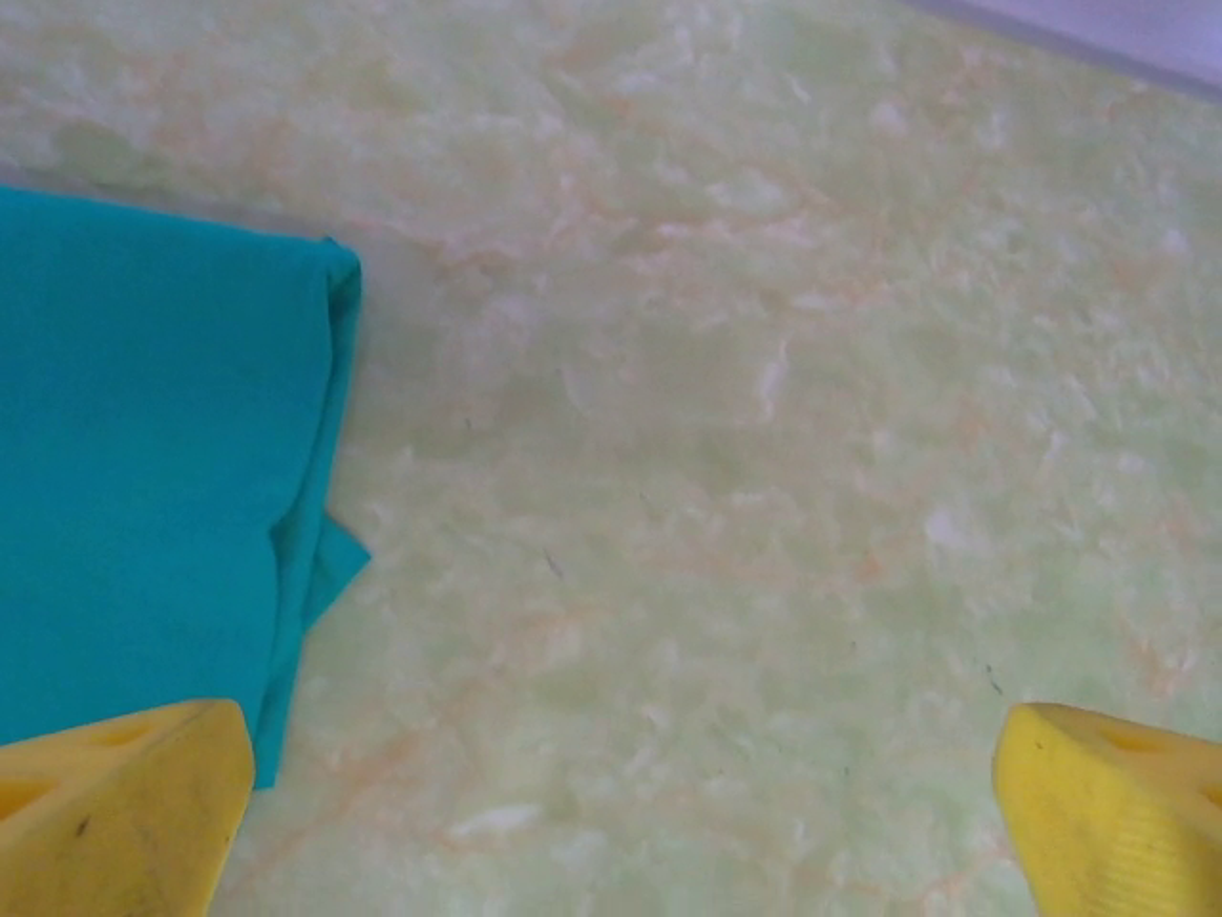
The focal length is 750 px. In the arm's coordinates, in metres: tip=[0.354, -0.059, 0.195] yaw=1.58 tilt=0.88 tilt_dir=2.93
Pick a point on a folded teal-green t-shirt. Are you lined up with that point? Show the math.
Folded teal-green t-shirt: pixel (155, 461)
Spot straight below the gripper: (486, 712)
Error right in the picture ≈ -0.110 m
Error up in the picture ≈ 0.071 m
Picture right, in the arm's axes = (cos(yaw), sin(yaw)) = (cos(1.58), sin(1.58)) = (-0.009, 1.000)
Picture up, in the arm's axes = (-sin(yaw), cos(yaw)) = (-1.000, -0.009)
Move = error right × picture right + error up × picture up = -0.110 × (-0.009, 1.000) + 0.071 × (-1.000, -0.009) = (-0.070, -0.111) m
Target = tip + move = (0.354, -0.059) + (-0.070, -0.111) = (0.284, -0.170) m
Length of the move = √((-0.070)² + (-0.111)²) = 0.131 m
Lined up (within 0.02 m)? 0.131 ≥ 0.02, so no
